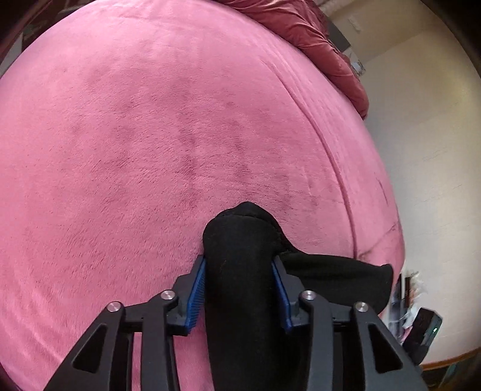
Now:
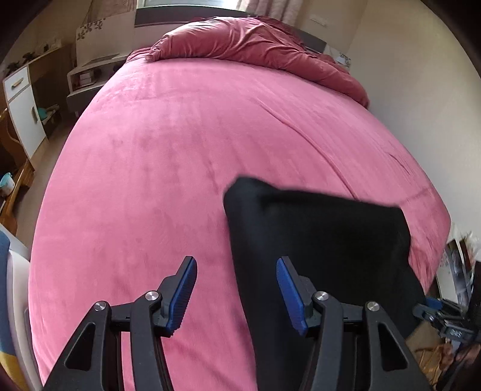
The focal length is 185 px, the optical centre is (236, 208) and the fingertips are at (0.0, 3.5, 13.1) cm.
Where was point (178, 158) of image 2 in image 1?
[138, 117]
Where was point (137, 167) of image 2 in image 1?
[64, 121]
